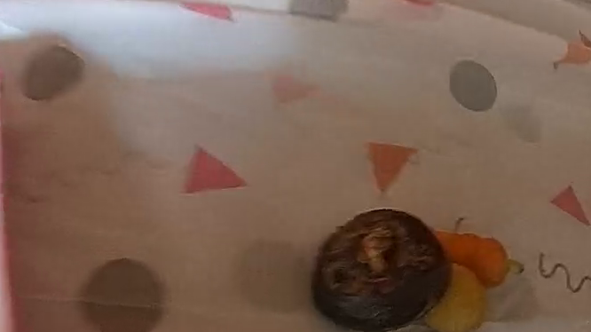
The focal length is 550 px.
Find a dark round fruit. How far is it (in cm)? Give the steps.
Location: (382, 270)
Endpoints: (332, 320), (426, 225)
Size in pixels = √((426 - 332)² + (320 - 225)²) = 134 px
True size ≈ 4.6 cm
Depth = focal length · true size / size in pixels = 550 · 4.6 / 134 = 18.9 cm
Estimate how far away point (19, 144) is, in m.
0.19
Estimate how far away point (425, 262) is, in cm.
18.2
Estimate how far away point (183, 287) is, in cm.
18.5
